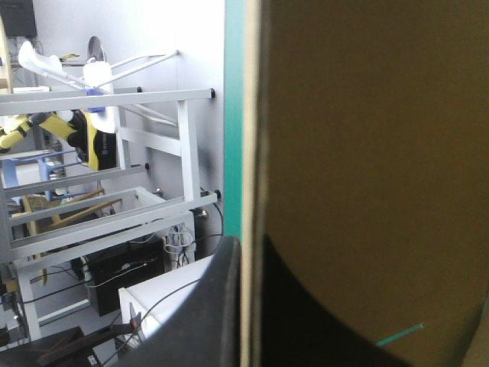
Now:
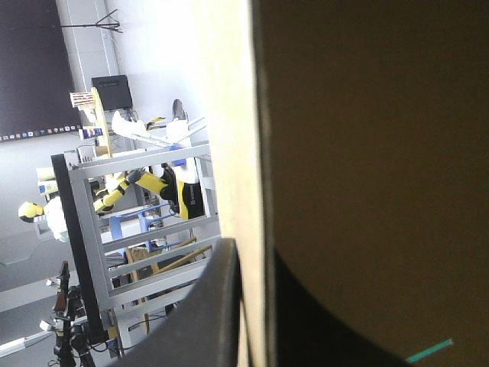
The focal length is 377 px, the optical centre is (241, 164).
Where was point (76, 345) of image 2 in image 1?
out of view
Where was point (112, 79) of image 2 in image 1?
[15, 1]
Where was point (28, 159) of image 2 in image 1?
out of view
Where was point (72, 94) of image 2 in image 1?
out of view
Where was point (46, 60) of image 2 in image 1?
out of view
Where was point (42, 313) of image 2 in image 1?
out of view
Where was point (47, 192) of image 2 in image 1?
out of view
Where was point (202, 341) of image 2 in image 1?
on the gripper
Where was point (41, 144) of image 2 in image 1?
out of view
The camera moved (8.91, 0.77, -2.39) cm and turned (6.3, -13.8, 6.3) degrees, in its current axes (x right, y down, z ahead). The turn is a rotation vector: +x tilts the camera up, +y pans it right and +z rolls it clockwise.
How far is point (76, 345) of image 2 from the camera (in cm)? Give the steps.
Same point in image 1: out of view, so can't triangulate
Estimated depth ~ 163.9 cm
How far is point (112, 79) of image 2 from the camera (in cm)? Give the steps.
Same point in image 1: (15, 1)
Lens distortion: small
With the camera's turn undone = (15, 1) rotated by (-6.3, 13.8, -6.3) degrees = (118, 80)
Disparity in x = 118 - 112 = 6 px, too small to triangulate
Estimated depth ~ 455.5 cm
